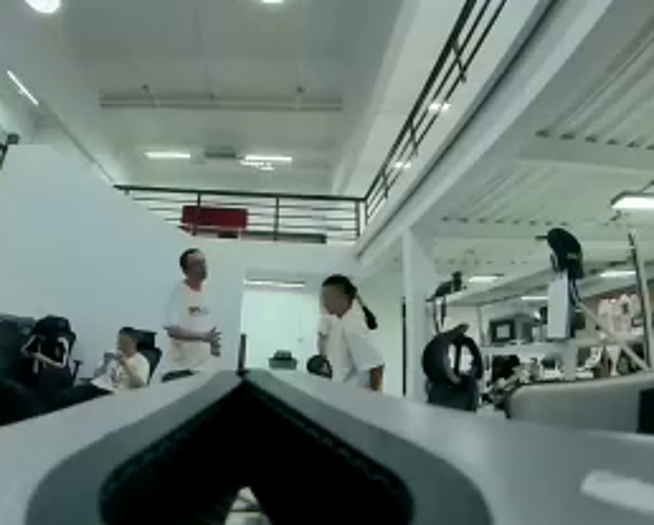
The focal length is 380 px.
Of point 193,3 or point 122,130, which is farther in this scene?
point 122,130

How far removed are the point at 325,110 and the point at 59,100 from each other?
544.8 cm

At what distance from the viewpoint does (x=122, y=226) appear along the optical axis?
14.538ft

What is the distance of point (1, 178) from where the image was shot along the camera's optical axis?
4.212 meters

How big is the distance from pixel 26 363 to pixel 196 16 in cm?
551.2

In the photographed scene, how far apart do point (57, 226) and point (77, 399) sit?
8.756ft

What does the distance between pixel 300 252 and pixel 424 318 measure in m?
2.730

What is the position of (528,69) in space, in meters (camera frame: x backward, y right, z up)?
(-1.934, 1.174, 1.010)

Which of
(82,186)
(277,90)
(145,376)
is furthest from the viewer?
(277,90)

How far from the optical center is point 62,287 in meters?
4.053

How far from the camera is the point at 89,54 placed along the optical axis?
5.437 metres

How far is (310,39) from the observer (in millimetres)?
5660

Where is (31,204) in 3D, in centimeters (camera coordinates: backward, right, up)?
(-421.2, -402.8, 67.8)

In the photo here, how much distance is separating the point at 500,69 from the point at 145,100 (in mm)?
7159

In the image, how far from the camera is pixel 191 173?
360.43 inches

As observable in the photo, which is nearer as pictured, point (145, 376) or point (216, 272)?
point (145, 376)

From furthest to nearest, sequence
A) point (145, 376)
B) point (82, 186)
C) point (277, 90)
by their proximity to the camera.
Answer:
point (277, 90), point (82, 186), point (145, 376)

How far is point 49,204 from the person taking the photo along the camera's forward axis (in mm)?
4265

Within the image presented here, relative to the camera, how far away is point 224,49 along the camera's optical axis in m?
5.760

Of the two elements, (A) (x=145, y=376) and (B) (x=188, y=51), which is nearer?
(A) (x=145, y=376)

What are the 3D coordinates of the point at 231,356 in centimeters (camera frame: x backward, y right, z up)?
(-443.6, -107.9, -113.0)

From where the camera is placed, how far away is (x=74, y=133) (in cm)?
633.9

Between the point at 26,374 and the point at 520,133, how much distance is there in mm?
4821
